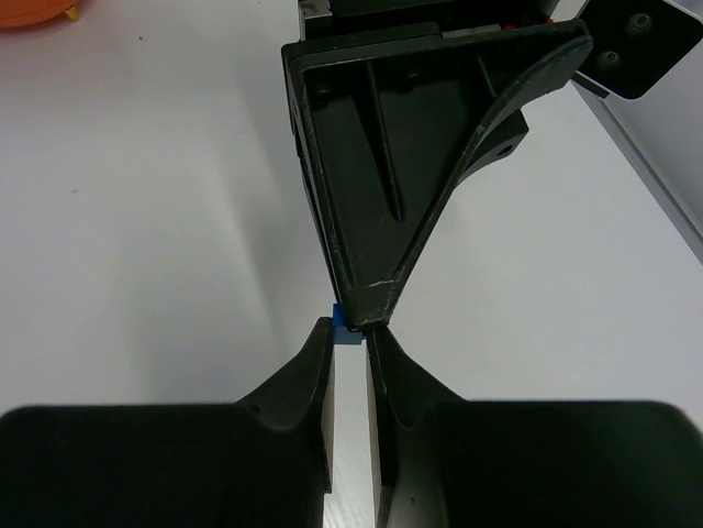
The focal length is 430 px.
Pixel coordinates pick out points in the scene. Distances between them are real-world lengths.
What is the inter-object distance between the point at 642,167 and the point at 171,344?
1.551 feet

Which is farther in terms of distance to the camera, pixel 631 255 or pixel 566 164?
pixel 566 164

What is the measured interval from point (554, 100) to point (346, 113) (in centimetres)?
40.2

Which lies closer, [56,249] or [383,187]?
[383,187]

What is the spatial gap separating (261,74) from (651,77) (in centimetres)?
31.6

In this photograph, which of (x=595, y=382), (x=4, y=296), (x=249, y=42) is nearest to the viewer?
(x=4, y=296)

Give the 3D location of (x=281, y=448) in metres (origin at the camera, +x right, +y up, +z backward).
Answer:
(-0.008, -0.018, -0.044)

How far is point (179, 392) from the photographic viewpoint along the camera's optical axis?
274 millimetres

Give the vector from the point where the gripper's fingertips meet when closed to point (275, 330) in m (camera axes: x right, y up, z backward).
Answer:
(-0.056, -0.021, -0.153)

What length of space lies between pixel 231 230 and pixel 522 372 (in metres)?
0.245

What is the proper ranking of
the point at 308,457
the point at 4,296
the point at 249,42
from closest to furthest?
the point at 308,457 < the point at 4,296 < the point at 249,42

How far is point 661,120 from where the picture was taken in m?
0.461

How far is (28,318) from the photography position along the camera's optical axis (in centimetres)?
27.3

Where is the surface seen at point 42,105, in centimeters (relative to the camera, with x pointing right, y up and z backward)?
(-24.8, 12.8, -33.4)

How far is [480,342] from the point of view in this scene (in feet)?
1.081

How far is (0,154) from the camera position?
31.2 centimetres

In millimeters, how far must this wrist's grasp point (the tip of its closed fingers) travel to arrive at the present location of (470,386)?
196

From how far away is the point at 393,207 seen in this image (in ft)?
0.439

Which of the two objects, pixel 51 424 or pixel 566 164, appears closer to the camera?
pixel 51 424

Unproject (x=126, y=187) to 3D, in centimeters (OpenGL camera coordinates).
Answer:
(-17.4, 6.1, -32.1)

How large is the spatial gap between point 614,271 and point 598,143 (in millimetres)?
146

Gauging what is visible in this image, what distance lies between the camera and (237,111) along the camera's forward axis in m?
0.368

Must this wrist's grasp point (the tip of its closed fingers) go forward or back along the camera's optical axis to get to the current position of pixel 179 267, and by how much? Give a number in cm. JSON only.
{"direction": "forward", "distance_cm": 15.6}

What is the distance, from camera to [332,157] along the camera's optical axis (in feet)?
0.443

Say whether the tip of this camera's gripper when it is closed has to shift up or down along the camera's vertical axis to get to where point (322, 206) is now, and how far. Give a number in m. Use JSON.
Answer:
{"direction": "up", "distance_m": 0.041}

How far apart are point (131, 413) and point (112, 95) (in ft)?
1.298

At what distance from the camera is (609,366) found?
13.53 inches
